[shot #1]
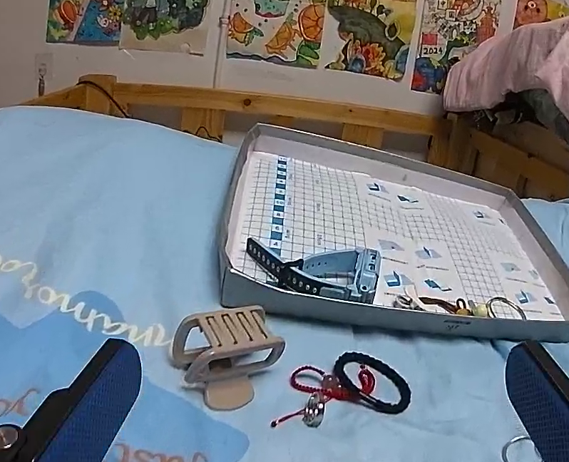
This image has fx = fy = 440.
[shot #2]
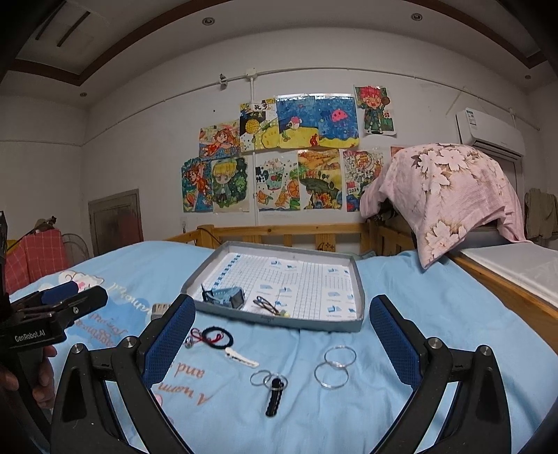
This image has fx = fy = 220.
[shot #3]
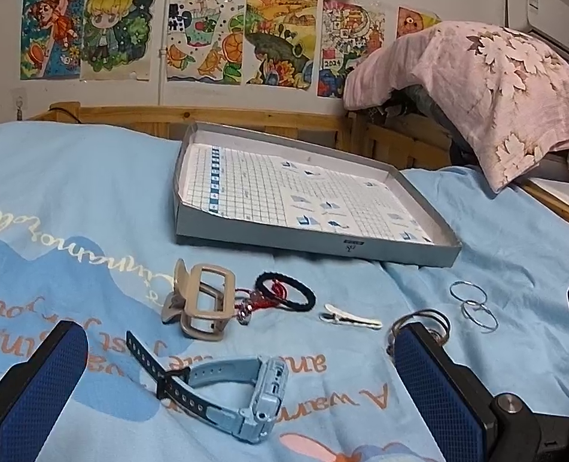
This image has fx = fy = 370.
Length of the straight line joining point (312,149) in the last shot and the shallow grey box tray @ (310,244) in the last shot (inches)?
10.1 inches

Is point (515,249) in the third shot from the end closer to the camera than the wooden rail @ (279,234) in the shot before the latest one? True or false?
True

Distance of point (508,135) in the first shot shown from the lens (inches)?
38.8 inches

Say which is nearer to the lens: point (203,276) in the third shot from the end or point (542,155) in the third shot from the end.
Point (203,276) in the third shot from the end

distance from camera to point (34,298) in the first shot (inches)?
9.6 inches

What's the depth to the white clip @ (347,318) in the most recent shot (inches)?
12.4 inches

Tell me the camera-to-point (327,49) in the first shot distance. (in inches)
45.6 inches

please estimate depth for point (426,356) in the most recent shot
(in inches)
3.7 inches

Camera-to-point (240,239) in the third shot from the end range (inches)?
15.0 inches

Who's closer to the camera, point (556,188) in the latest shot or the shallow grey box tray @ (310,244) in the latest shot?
The shallow grey box tray @ (310,244) in the latest shot

